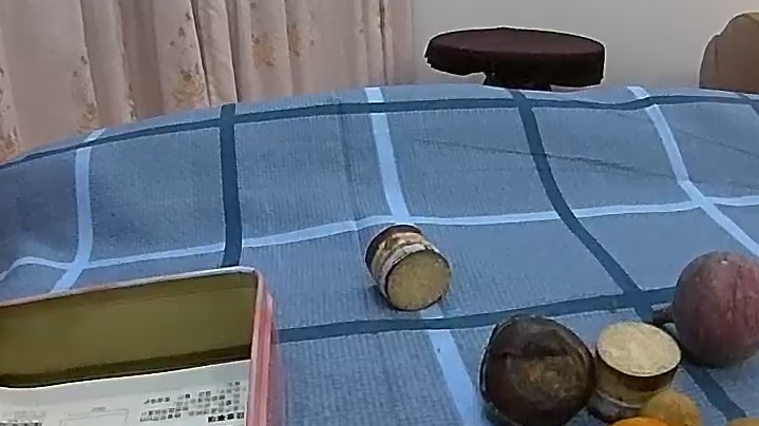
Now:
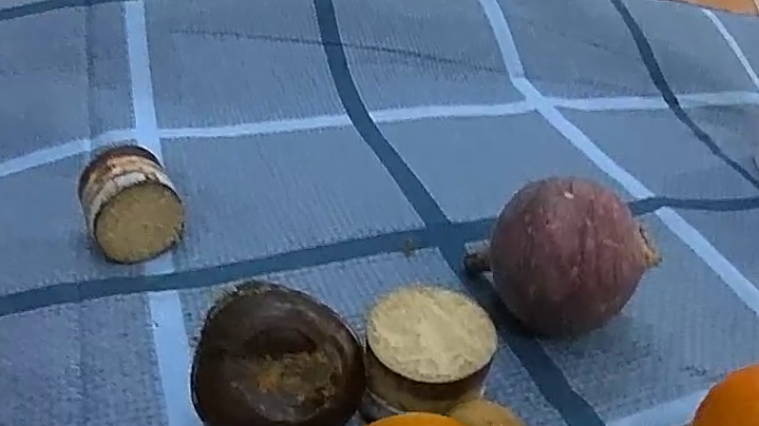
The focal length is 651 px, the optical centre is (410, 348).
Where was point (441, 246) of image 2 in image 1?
[635, 306]
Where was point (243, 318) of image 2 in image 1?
[519, 334]
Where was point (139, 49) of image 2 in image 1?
[387, 153]
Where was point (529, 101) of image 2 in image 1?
[694, 201]
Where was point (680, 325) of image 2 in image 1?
out of view
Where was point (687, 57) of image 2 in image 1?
out of view
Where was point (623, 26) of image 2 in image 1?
out of view
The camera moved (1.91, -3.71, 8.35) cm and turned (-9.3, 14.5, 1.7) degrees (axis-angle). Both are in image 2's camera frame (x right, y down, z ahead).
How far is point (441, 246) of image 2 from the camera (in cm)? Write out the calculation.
Same point in image 1: (635, 306)
Lens distortion: too large to triangulate
Depth: about 23.6 cm
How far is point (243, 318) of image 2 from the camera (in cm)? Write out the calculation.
Same point in image 1: (519, 334)
Lens distortion: small
With the camera's turn undone = (519, 334) rotated by (9.3, -14.5, -1.7) degrees = (351, 226)
Parallax in x = 351 - 243 = 108 px
Pixels from centre = 351 - 410 = -59 px
Depth = (focal length * move right - pixels from centre * move ahead) / parallax = (651 * 1.91 - (-59) * 8.35) / 108 = (1243.41 - (-492.65)) / 108 = 1736.06 / 108 = 16.1 cm
